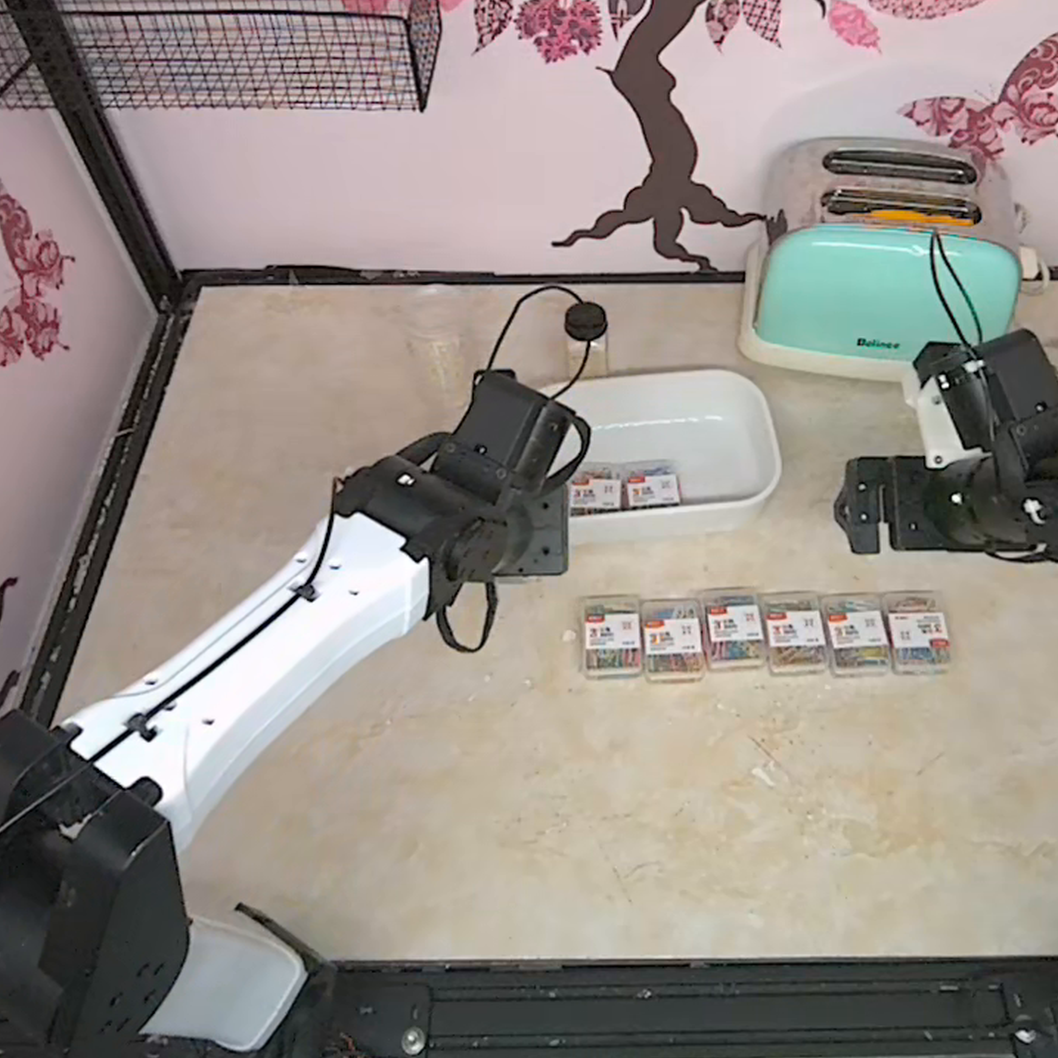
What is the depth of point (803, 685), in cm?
92.6
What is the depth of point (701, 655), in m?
0.919
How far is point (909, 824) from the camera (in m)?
0.853
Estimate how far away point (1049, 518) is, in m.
0.578
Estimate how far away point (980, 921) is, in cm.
80.6
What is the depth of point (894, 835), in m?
0.846
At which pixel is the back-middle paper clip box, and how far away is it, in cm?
(859, 626), 93.1 cm
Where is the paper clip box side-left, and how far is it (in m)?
(669, 635), 0.929 m
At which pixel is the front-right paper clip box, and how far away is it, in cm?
(921, 644), 92.3 cm
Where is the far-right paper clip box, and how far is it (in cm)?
(732, 623), 93.3 cm
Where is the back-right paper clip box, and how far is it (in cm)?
(796, 623), 93.4 cm
